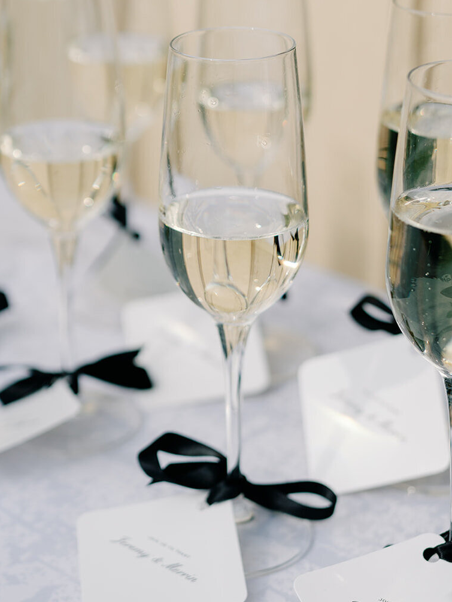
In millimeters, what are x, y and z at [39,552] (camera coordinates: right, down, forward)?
(-136, 182, 724)

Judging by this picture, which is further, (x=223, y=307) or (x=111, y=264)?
(x=111, y=264)

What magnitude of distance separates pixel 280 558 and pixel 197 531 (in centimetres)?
6

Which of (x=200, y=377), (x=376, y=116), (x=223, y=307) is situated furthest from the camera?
(x=376, y=116)

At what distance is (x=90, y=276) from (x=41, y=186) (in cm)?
35

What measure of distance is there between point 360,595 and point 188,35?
0.38 m

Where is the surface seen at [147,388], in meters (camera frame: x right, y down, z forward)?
(-0.07, 0.08, 0.92)

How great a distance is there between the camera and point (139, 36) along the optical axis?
109 cm

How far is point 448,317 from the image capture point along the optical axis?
57 cm

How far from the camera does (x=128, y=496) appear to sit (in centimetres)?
79

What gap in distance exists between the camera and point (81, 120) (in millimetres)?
857

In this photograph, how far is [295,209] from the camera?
25.8 inches

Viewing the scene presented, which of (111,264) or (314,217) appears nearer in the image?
(111,264)

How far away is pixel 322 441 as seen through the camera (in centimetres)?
83

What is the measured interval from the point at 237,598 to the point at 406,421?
0.24 meters

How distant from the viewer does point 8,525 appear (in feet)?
2.47

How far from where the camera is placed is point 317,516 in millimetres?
731

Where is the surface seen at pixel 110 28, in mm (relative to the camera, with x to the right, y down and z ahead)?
(-98, -231, 825)

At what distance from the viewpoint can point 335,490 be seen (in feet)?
2.58

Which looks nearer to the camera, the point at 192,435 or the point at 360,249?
the point at 192,435

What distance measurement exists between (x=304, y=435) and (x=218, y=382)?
4.1 inches

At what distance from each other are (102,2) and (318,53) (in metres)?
0.85

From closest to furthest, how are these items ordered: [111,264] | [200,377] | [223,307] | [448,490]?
1. [223,307]
2. [448,490]
3. [200,377]
4. [111,264]
